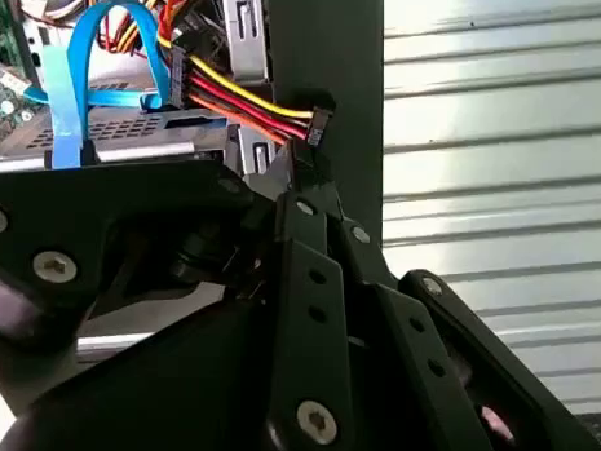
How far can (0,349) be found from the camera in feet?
0.219

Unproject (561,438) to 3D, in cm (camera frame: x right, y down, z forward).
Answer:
(4.5, 3.7, 9.2)

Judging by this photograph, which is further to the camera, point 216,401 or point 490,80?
point 490,80

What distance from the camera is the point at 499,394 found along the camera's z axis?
4.12 inches

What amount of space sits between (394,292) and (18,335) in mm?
69

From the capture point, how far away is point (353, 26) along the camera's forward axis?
0.158 m

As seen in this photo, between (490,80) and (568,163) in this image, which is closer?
(490,80)

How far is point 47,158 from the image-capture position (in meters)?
0.199

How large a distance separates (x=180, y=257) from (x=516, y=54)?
0.310 meters

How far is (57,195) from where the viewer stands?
0.270 ft

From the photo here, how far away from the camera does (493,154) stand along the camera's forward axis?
0.377 m

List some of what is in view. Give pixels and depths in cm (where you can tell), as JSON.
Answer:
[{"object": "blue data cable", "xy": [80, 82]}, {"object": "disk", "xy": [126, 135], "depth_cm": 21.5}]

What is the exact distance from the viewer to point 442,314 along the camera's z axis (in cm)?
11.6

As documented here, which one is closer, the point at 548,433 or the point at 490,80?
the point at 548,433

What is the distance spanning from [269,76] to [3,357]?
0.125m

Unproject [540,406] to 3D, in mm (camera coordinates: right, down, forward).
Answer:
(44, 33, 99)

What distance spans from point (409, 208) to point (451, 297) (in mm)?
277

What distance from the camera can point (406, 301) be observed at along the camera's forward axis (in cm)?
10.4
